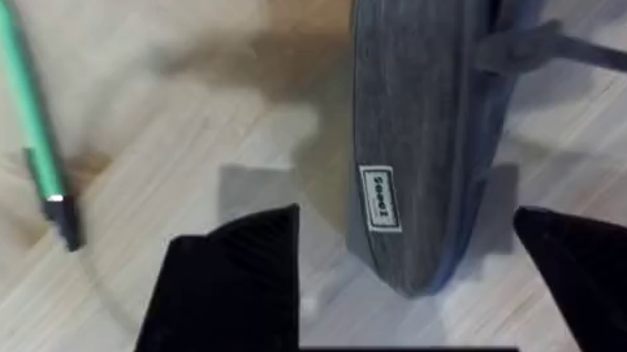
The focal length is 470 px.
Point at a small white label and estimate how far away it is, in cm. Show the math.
Location: (376, 174)
Edges: (375, 167), (385, 231)
Apparent size = √((385 - 375)² + (231 - 167)²) = 65 px
Physical size ≈ 3.5 cm
Distance = focal length · physical size / apparent size = 470 · 3.5 / 65 = 25.3 cm
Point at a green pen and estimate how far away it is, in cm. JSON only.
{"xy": [59, 203], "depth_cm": 27.1}
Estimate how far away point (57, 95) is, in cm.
27.0
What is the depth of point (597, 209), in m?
0.303
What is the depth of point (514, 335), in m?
0.312
